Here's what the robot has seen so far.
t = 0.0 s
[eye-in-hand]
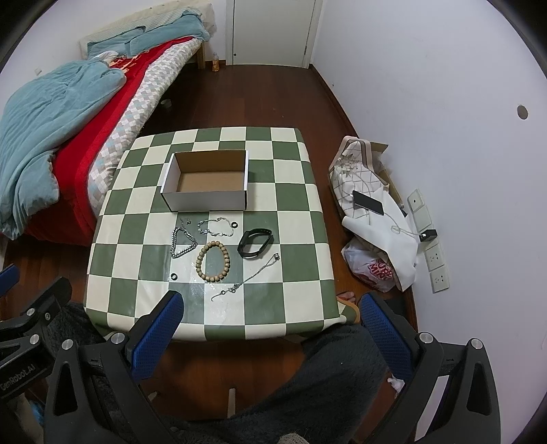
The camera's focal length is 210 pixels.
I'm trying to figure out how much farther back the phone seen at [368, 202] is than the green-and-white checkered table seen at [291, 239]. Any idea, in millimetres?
359 millimeters
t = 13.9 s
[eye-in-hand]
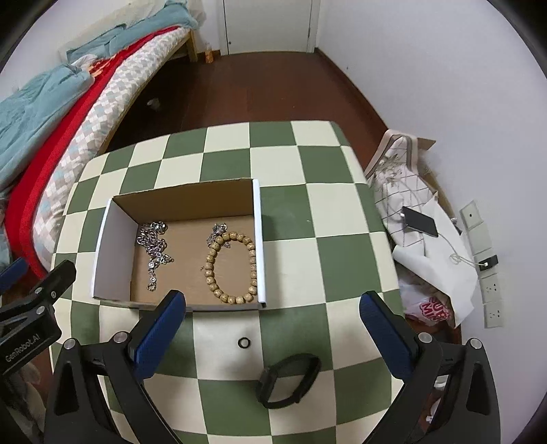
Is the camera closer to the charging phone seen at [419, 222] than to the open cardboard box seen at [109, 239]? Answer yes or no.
No
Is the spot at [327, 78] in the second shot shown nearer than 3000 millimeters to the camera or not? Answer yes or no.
Yes
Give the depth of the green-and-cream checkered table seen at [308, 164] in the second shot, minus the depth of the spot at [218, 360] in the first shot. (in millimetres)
-373 millimeters
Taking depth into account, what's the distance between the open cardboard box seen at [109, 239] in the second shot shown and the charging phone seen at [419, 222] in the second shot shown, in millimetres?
708 millimeters
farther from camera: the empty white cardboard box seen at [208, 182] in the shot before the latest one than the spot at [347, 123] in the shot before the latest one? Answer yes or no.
No
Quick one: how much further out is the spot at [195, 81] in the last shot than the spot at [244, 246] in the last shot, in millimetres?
966 millimeters
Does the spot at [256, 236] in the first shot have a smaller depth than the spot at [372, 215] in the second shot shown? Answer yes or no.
No
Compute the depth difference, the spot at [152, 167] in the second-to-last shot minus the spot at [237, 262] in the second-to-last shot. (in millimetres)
84 millimeters
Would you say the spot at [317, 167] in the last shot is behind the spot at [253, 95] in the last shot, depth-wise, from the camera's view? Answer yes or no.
No
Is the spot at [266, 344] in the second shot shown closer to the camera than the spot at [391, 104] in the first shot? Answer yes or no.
Yes
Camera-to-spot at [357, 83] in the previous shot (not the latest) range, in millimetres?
1052 millimeters
